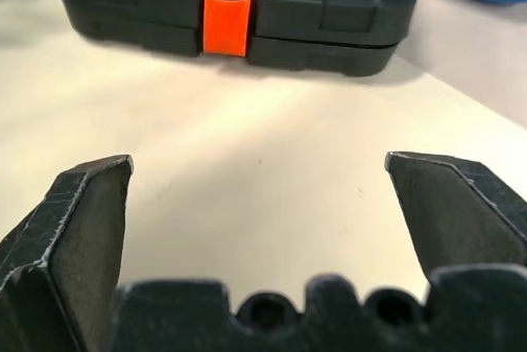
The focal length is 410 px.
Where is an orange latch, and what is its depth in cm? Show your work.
Pixel: (224, 16)
Endpoints: (203, 22), (248, 26)
Span in the image = sqrt((248 - 203)^2 + (26 - 22)^2) = 45 px
True span: about 2.5 cm
Depth = focal length * true span / span in the image = 410 * 2.5 / 45 = 22.8 cm
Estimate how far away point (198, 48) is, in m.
0.248
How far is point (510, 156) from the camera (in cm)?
21.7
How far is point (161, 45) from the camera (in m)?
0.248
